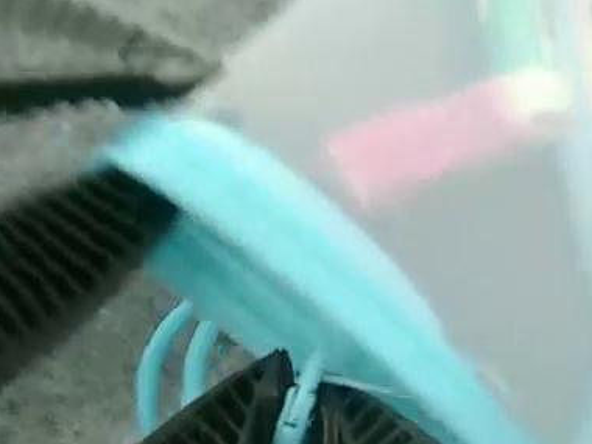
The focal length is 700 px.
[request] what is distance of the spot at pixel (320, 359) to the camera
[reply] 146 mm, roughly.
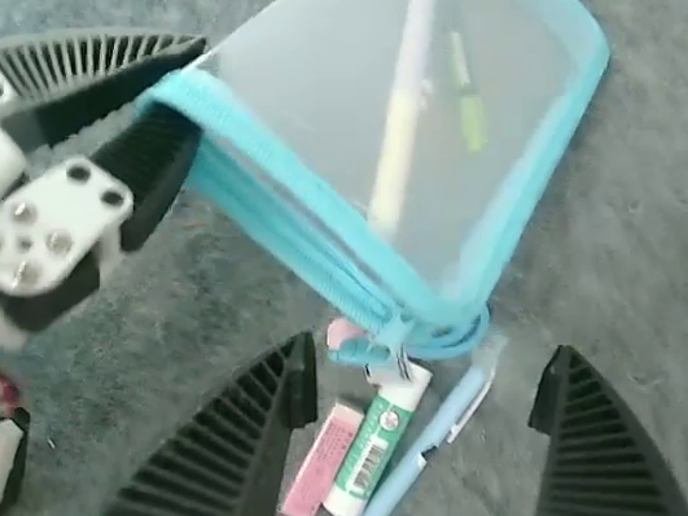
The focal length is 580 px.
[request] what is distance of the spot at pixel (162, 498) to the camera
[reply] 86 mm, roughly.
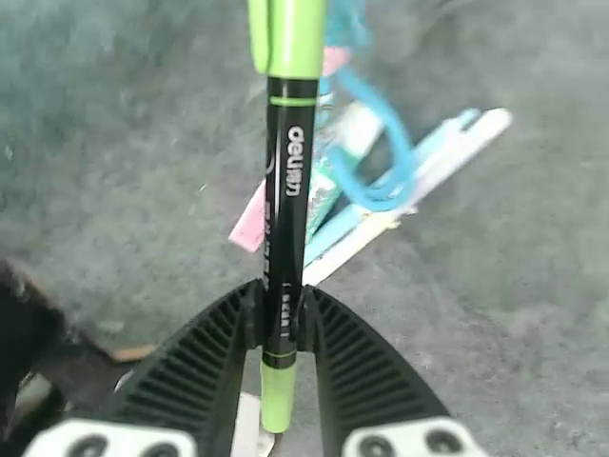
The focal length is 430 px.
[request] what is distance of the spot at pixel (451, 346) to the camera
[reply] 262 mm, roughly.
